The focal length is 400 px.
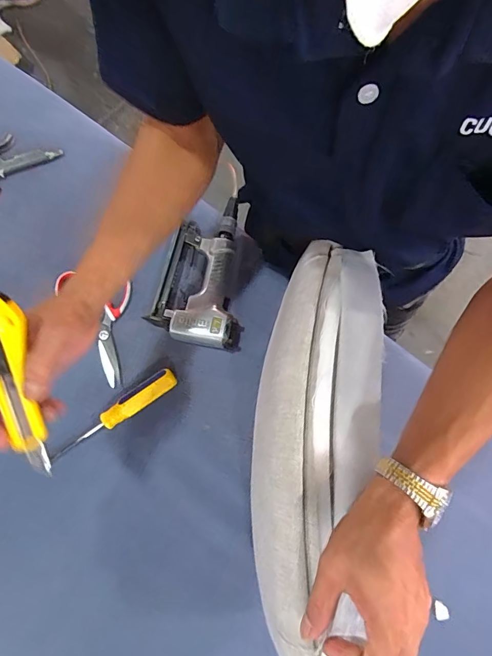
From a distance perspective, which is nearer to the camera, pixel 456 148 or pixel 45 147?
pixel 456 148

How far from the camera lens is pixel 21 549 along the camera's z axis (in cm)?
50.4

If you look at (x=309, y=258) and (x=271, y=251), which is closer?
(x=309, y=258)

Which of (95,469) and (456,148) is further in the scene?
(95,469)

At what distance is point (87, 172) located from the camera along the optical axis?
0.744 metres

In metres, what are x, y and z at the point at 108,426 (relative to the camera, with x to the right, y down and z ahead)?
(-0.189, 0.136, 0.551)

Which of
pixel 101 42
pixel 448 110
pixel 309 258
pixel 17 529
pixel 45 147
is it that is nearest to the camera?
pixel 448 110

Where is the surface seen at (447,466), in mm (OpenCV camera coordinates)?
(155, 106, 308)

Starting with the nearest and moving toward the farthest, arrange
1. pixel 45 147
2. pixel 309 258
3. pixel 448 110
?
pixel 448 110 < pixel 309 258 < pixel 45 147

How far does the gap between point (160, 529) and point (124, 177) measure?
0.442 m

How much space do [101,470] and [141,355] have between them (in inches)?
6.49

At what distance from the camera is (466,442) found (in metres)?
0.312

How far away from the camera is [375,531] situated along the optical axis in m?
0.302

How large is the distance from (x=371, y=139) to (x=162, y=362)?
423mm

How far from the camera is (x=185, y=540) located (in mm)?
540

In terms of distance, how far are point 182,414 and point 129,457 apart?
9.2 centimetres

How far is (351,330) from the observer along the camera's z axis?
0.400 metres

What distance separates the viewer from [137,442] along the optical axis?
55.7cm

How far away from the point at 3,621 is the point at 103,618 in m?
0.112

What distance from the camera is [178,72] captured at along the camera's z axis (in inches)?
13.76

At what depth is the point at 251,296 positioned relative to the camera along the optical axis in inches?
24.87

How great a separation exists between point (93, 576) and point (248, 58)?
579 millimetres

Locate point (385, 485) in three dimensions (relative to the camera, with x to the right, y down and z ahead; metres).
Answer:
(0.110, 0.125, 0.318)
